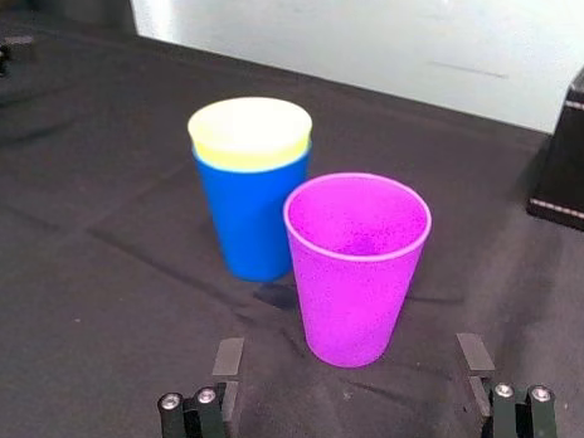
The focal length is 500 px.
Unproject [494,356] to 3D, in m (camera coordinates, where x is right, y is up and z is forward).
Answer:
(0.105, -0.072, 0.249)

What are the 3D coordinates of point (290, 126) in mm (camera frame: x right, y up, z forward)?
(-1, 49, 269)

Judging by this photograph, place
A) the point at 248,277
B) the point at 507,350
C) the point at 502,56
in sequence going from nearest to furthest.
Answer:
1. the point at 507,350
2. the point at 248,277
3. the point at 502,56

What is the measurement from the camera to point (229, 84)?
563 mm

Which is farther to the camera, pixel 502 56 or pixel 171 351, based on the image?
pixel 502 56

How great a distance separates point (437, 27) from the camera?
729 millimetres

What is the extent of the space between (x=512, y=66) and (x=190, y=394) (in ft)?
2.135

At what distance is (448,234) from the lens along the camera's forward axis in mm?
336

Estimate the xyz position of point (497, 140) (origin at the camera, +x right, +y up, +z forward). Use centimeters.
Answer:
(18.7, 7.1, 44.5)

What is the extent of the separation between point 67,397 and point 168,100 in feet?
1.188

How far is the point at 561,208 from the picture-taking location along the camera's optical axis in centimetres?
33.4

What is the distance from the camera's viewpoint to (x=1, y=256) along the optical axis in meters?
0.326

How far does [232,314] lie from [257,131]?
102 mm

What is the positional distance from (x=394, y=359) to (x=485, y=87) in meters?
0.592

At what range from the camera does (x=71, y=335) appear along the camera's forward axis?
0.885 feet

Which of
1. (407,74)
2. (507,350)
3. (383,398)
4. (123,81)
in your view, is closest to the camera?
(383,398)

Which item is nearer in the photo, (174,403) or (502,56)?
(174,403)

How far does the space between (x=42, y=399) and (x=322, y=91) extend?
16.15 inches

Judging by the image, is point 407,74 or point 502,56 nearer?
point 502,56

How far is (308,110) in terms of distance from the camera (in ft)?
1.659

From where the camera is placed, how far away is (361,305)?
20.7 cm

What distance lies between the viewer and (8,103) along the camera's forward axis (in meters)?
0.528

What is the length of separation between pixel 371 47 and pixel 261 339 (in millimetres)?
660
